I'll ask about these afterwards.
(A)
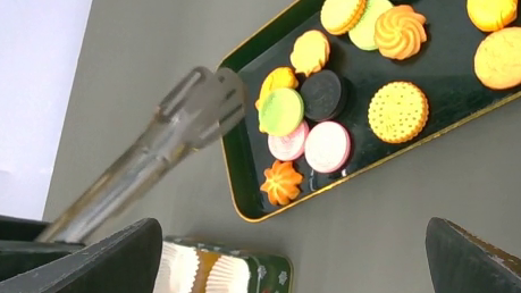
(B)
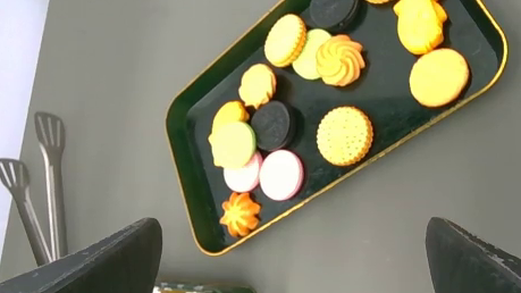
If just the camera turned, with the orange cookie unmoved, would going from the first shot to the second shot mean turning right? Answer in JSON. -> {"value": "yes"}
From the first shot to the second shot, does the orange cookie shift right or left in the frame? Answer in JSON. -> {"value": "left"}
